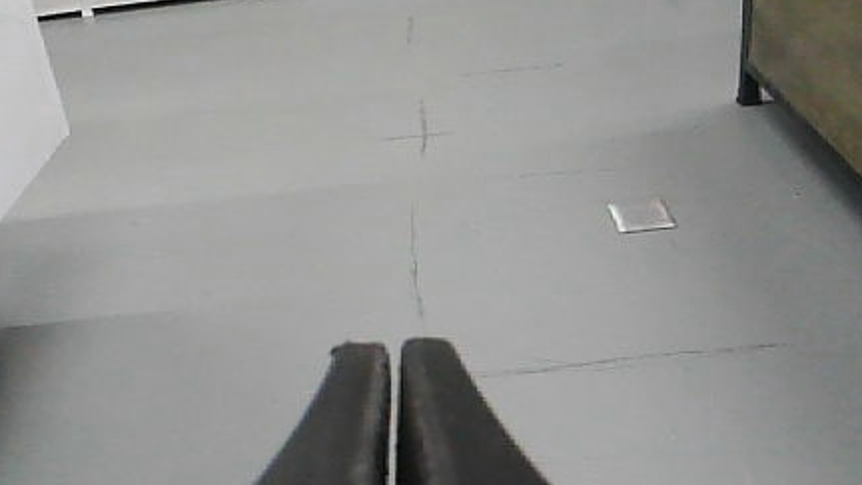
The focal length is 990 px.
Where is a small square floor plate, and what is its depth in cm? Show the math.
Pixel: (645, 214)
Opposite edges: (614, 218), (669, 212)
Apparent size = sqrt((669 - 614)**2 + (218 - 212)**2) = 55 px
Real size ~ 11.3 cm
Depth = focal length * real size / apparent size = 990 * 11.3 / 55 = 203.4 cm
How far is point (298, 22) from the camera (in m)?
3.55
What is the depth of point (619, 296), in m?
1.78
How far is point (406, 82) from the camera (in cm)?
288.4
